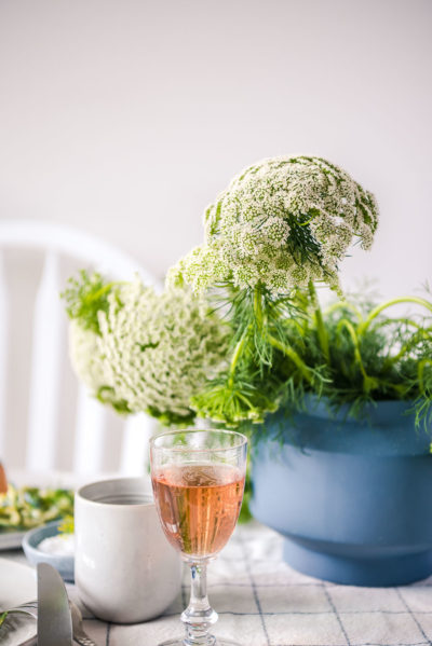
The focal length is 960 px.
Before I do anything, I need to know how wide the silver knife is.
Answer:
approx. 0.020 m
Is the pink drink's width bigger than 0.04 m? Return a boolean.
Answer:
true
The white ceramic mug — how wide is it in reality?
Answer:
approx. 0.070 m
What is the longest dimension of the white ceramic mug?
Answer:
approx. 0.107 m
